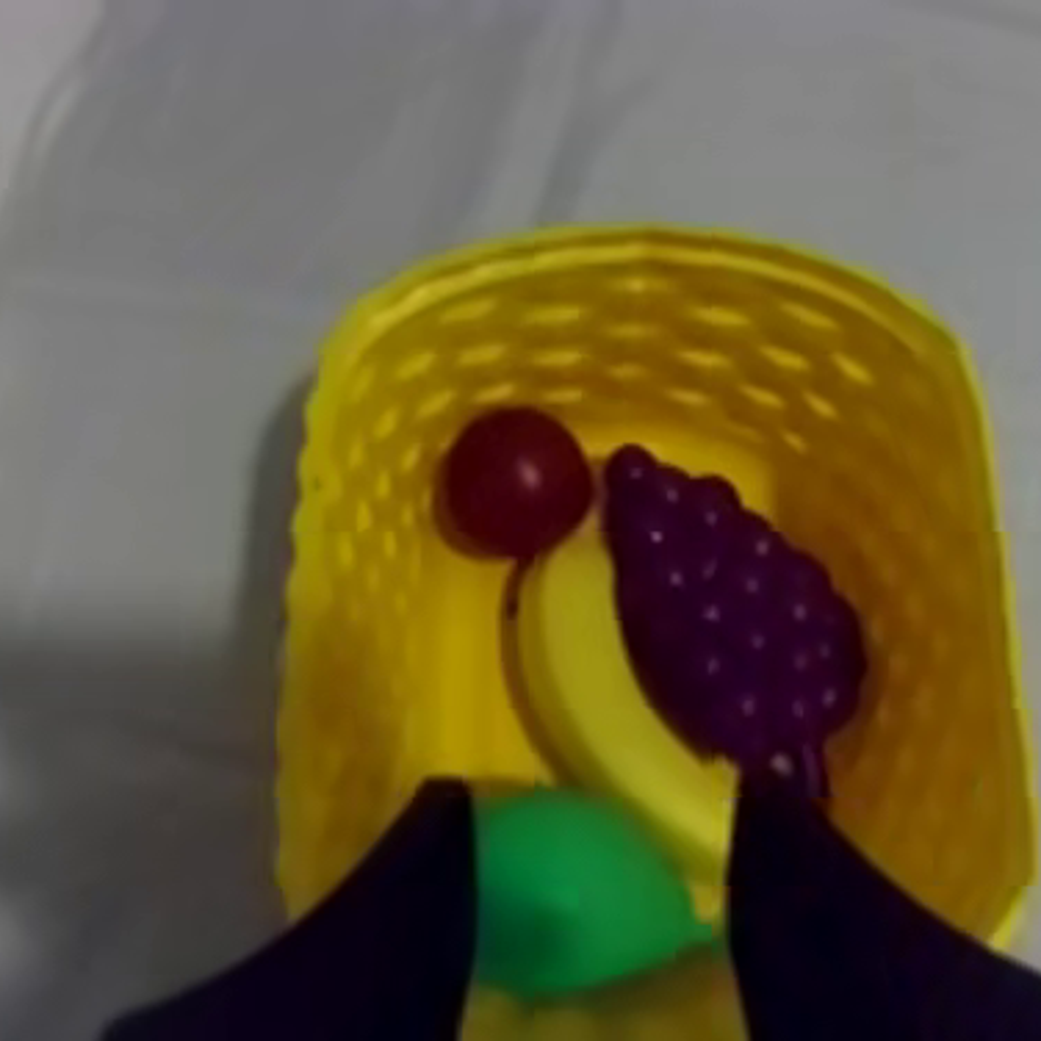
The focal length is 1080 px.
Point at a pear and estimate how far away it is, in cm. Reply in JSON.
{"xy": [577, 895], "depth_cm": 29.5}
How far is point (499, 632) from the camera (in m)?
0.378
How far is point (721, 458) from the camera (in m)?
0.397
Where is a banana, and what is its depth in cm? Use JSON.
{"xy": [585, 693], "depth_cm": 34.0}
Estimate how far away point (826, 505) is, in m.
0.374
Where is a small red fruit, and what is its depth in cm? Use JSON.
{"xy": [516, 477], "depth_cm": 36.0}
